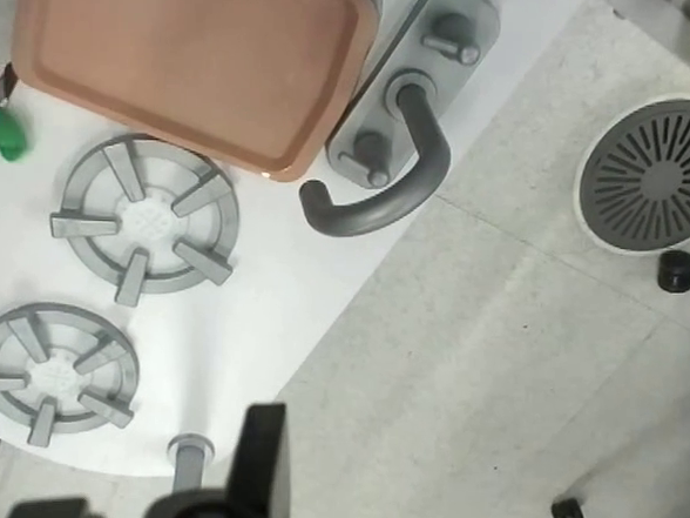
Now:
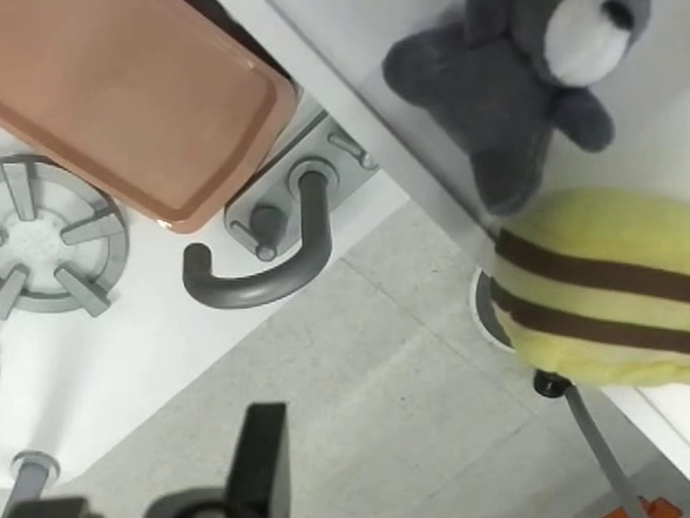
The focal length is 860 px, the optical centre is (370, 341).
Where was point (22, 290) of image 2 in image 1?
[146, 274]
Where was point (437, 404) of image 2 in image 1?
[559, 325]
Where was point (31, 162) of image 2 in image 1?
[129, 141]
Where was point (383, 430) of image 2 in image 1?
[509, 362]
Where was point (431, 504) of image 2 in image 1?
[571, 428]
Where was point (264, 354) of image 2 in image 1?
[377, 309]
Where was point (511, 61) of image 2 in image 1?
out of view
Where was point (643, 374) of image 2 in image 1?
out of view
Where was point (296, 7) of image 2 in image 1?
out of view
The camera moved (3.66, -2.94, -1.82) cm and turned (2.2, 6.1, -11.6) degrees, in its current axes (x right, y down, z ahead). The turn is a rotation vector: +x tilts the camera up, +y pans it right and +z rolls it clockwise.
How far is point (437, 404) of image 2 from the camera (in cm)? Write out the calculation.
Match in image 1: (559, 325)
Lens distortion: small
With the camera's turn undone = (559, 325) rotated by (-2.2, -6.1, 11.6) degrees = (462, 386)
Parallax in x = 462 - 437 = 25 px
Pixels from centre = 462 - 370 = 92 px
Depth = (focal length · move right - pixels from centre · move ahead) / parallax = (860 · 3.66 - 92 · (-1.82)) / 25 = (3147.6 - (-167.44)) / 25 = 3315.04 / 25 = 132.6 cm
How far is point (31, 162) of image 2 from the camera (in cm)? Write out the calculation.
Match in image 1: (129, 141)
Lens distortion: small
With the camera's turn undone = (129, 141) rotated by (-2.2, -6.1, 11.6) degrees = (74, 115)
Parallax in y = 115 - 162 = -47 px
Pixels from centre = 115 - 341 = -226 px
Depth = (focal length · move down - pixels from centre · move ahead) / parallax = (860 · (-2.94) - (-226) · (-1.82)) / (-47) = (-2528.4 - 411.32) / (-47) = -2939.72 / (-47) = 62.5 cm
